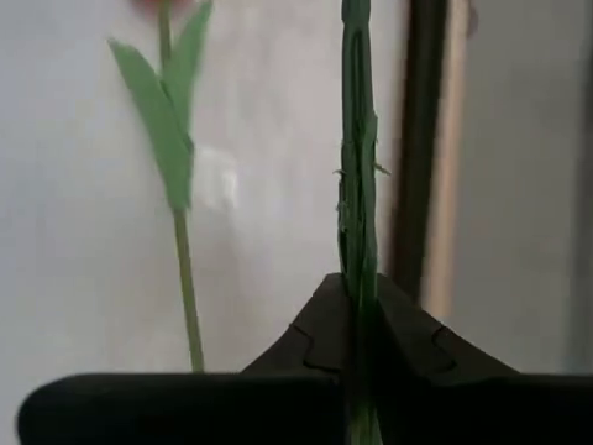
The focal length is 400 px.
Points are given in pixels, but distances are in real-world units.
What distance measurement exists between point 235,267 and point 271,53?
0.395ft

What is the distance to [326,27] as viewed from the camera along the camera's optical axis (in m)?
0.231

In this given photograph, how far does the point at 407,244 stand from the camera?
24.6 centimetres

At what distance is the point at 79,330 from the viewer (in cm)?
20.0

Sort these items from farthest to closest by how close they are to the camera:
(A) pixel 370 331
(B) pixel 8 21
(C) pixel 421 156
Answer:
(C) pixel 421 156
(B) pixel 8 21
(A) pixel 370 331

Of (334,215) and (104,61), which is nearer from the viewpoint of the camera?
(104,61)

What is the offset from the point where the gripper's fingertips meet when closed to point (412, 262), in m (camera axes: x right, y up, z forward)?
(0.056, -0.006, 0.136)

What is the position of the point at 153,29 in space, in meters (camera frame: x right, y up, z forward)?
(-0.072, 0.098, 0.205)

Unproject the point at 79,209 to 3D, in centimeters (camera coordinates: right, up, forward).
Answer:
(-10.5, 0.6, 19.8)

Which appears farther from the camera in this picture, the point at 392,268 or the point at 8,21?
the point at 392,268

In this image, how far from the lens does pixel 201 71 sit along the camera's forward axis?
0.212 metres

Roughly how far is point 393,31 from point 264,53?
0.085 meters

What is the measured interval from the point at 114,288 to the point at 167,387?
0.188m

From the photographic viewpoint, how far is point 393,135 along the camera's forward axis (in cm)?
24.6

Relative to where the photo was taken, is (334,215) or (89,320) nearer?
(89,320)

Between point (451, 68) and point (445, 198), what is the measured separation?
0.269ft

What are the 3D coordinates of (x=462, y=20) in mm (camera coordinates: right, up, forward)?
(106, 129, 247)

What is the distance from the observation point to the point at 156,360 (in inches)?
8.28

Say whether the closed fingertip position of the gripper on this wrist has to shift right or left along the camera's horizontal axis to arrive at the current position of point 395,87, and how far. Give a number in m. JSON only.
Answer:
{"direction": "right", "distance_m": 0.046}

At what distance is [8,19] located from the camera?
18.7cm

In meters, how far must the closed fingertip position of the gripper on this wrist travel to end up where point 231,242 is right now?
0.123

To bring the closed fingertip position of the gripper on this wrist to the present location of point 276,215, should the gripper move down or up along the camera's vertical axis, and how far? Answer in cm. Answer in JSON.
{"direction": "up", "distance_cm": 2.3}

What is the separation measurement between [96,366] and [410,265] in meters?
0.182

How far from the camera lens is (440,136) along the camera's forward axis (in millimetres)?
243

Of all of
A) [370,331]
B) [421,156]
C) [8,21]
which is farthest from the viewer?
[421,156]

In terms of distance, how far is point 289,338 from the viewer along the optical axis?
0.225ft

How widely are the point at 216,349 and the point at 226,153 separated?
0.106m
